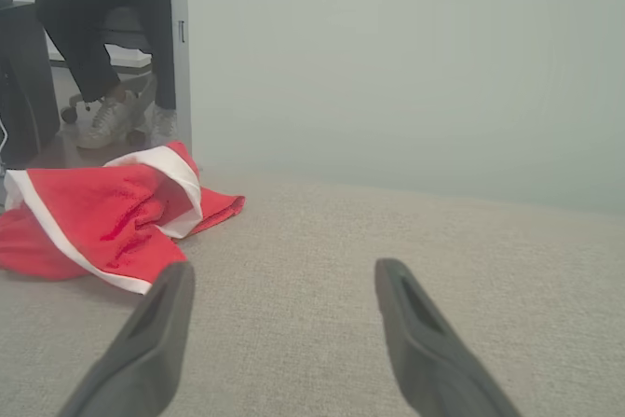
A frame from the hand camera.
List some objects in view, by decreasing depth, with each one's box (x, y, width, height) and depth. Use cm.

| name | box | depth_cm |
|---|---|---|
| white sneaker | [75, 90, 69, 59] | 177.0 |
| white sneaker | [148, 104, 29, 43] | 165.9 |

